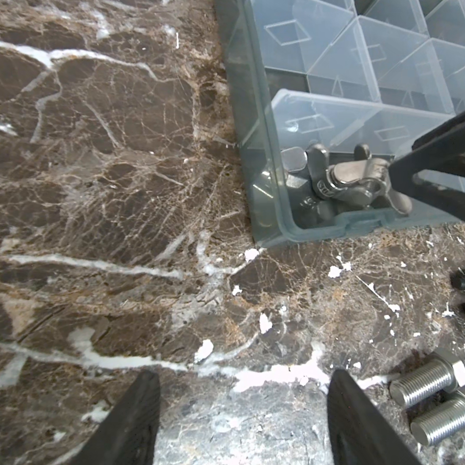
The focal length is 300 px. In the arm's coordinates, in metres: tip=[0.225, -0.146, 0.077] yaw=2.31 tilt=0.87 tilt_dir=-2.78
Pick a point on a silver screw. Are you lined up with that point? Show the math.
Silver screw: pixel (444, 374)
Going straight down, the gripper lands at: (189, 363)
Error right in the image ~ 0.168 m
Error up in the image ~ -0.012 m
Image right, in the arm's axes = (cos(yaw), sin(yaw)) = (cos(2.31), sin(2.31)) = (-0.674, 0.739)
Image up, in the arm's axes = (-sin(yaw), cos(yaw)) = (-0.739, -0.674)
Move = error right * image right + error up * image up = 0.168 * (-0.674, 0.739) + (-0.012) * (-0.739, -0.674) = (-0.104, 0.132) m
Target = tip + move = (0.225, -0.146) + (-0.104, 0.132) = (0.121, -0.014) m
Distance to move = sqrt((-0.104)**2 + 0.132**2) = 0.168 m
Lined up (within 0.02 m)? 0.168 >= 0.02, so no
